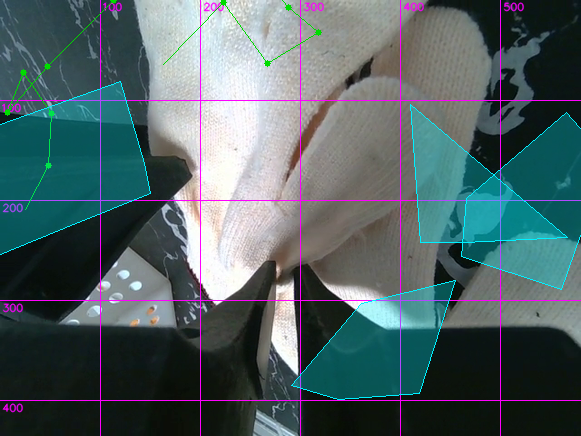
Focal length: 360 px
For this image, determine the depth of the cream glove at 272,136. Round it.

Estimated at 4 in.

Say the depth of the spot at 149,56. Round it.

6 in from the camera.

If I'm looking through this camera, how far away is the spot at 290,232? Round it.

Around 5 in.

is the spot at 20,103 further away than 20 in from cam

Nope

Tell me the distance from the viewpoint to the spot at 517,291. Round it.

That's 4 in.

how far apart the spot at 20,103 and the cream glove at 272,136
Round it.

11 in

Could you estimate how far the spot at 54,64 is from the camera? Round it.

About 9 in from the camera.

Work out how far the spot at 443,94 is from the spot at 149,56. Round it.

I'd say 5 in.

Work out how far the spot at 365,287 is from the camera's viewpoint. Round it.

The spot at 365,287 sits about 5 in away.

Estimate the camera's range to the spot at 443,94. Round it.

Somewhere near 3 in.

